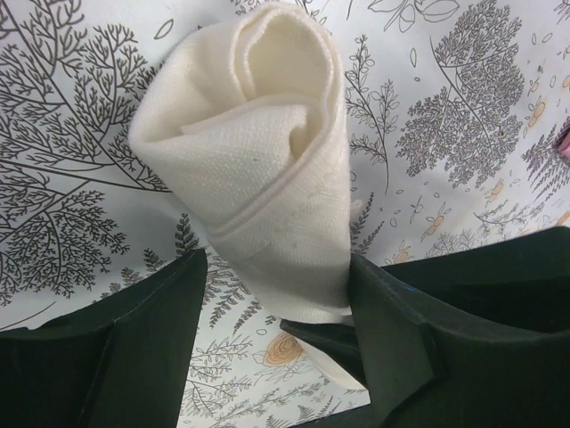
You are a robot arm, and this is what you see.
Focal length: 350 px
From the spot at pixel x=206, y=94, how far is the spot at pixel x=248, y=180?
Options: 31 millimetres | 14 millimetres
-> 31 millimetres
Tell me if the spot at pixel x=50, y=177 is beyond 180 millimetres from the camera.
Options: Yes | No
-> No
So how far away from us is the spot at pixel x=536, y=43 in this picture?
Options: 126 millimetres | 189 millimetres
-> 189 millimetres
